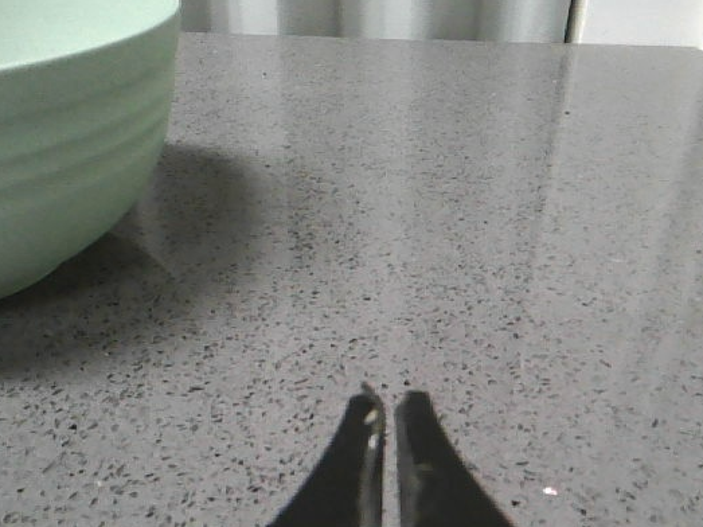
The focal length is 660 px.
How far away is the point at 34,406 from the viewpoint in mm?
203

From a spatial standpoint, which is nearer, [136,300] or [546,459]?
[546,459]

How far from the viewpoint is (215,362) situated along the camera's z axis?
0.721 ft

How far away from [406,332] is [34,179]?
126mm

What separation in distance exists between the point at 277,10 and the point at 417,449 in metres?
0.578

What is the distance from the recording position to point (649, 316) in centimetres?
24.2

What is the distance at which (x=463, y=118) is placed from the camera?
1.387 feet

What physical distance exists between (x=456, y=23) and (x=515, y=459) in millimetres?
524

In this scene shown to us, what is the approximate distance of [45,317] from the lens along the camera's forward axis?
24.0 centimetres

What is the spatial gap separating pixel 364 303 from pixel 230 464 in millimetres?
86

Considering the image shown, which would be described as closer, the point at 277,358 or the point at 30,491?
the point at 30,491

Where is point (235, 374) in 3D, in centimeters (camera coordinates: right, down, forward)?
(-3.7, 3.6, 21.4)

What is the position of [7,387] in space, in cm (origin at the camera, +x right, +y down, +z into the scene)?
(-10.5, 3.8, 21.0)

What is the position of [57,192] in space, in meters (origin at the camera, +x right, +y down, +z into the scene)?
(-0.088, -0.021, 0.203)

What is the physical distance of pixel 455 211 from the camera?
313 millimetres

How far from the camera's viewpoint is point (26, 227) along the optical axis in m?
0.204

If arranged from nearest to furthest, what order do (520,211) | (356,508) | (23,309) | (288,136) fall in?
(356,508)
(23,309)
(520,211)
(288,136)

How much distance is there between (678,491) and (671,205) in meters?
0.184

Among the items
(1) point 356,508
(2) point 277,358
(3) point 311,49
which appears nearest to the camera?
(1) point 356,508

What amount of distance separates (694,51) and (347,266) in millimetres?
470

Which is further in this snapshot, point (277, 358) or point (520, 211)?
point (520, 211)

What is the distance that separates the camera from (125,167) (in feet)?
0.737

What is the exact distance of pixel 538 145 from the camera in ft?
1.265
